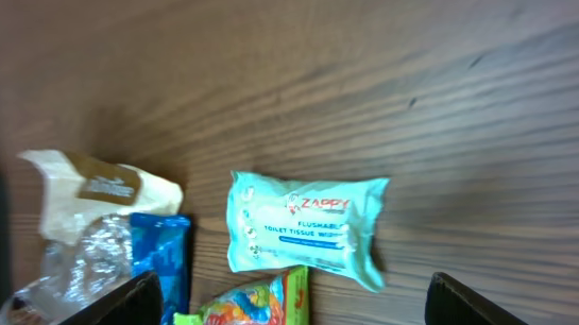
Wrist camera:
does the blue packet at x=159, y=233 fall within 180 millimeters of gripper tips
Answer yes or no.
no

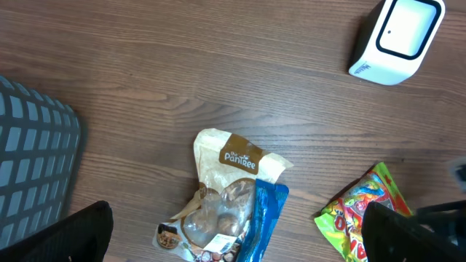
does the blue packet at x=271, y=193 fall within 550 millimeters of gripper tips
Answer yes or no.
yes

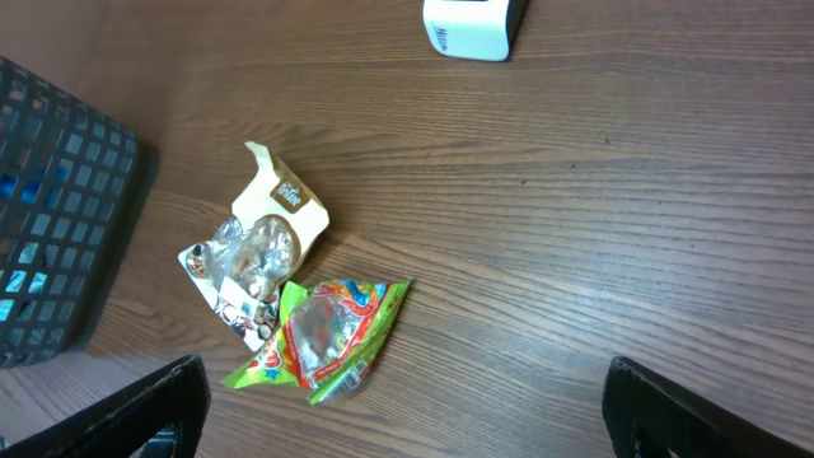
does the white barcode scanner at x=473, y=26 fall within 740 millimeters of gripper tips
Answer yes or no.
yes

